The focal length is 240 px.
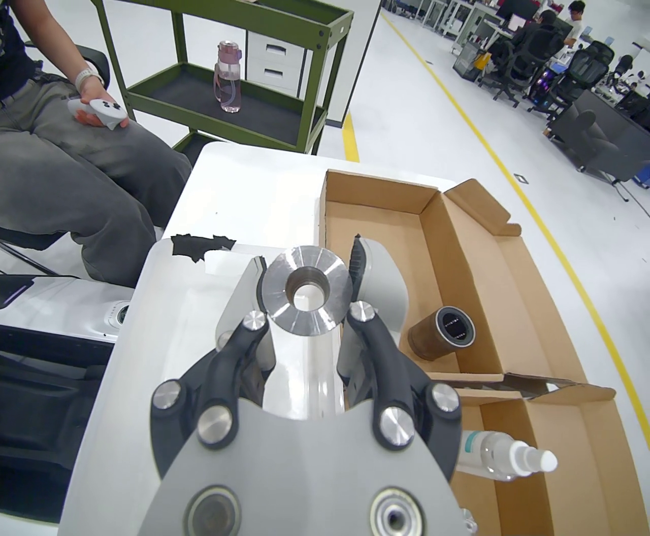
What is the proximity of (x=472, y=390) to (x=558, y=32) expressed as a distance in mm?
4348

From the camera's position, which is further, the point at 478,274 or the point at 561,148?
the point at 561,148

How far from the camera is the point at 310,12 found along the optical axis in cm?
72.6

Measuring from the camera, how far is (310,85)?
2.095ft

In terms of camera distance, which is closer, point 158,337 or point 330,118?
point 158,337

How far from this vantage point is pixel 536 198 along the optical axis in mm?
1849

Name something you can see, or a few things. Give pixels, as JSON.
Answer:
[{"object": "steel ring", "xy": [278, 290]}]

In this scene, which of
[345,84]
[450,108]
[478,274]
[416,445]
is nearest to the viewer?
[416,445]

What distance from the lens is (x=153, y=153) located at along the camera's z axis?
0.55 m

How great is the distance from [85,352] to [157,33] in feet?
11.12

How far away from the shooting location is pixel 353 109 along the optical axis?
2.05 meters

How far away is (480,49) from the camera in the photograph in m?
3.17

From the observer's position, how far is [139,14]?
8.574 ft

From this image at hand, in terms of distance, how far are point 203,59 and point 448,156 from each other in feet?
7.77

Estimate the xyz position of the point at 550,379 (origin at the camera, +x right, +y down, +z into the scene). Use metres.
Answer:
(0.258, 0.133, 0.245)

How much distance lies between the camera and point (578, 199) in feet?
6.75

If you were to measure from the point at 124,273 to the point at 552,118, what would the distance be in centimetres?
484.1

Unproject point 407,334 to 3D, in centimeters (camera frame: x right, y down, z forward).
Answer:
(13.1, 10.9, 34.7)
